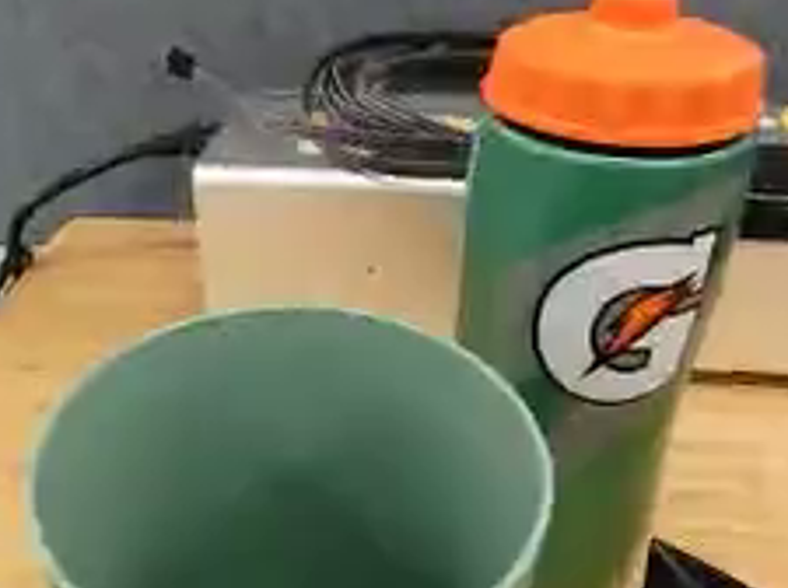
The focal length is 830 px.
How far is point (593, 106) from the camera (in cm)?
19.7
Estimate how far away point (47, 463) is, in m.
0.144
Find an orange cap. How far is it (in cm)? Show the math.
Pixel: (621, 71)
Edges: (495, 52), (758, 52)
Apparent span = 758 - 495 = 263 px
Real span ≈ 6.2 cm
Depth = focal length * real span / apparent span = 830 * 6.2 / 263 = 19.6 cm
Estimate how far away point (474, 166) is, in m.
0.233
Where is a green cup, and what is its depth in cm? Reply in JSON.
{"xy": [288, 502], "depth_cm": 20.1}
